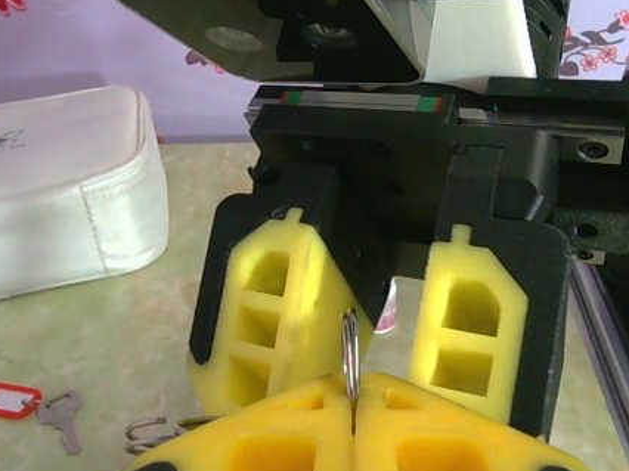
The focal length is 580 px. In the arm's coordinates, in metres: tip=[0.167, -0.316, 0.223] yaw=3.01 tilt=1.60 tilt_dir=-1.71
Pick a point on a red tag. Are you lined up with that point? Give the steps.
Red tag: at (5, 399)
Where the gripper would land if lowered vertically: below the image
Offset right in the image ≈ -0.240 m
Offset up in the image ≈ 0.189 m
Image right, in the arm's axes = (cos(yaw), sin(yaw)) = (cos(3.01), sin(3.01)) = (-0.991, 0.131)
Image up, in the arm's axes = (-sin(yaw), cos(yaw)) = (-0.131, -0.991)
Move = offset right · image right + offset up · image up = -0.240 · (-0.991, 0.131) + 0.189 · (-0.131, -0.991) = (0.213, -0.219) m
New position = tip + move = (0.167, -0.316) + (0.213, -0.219) = (0.380, -0.535) m
Distance to move = √(0.213² + (-0.219)²) = 0.305 m
Lined up (within 0.02 m)? 0.305 ≥ 0.02, so no
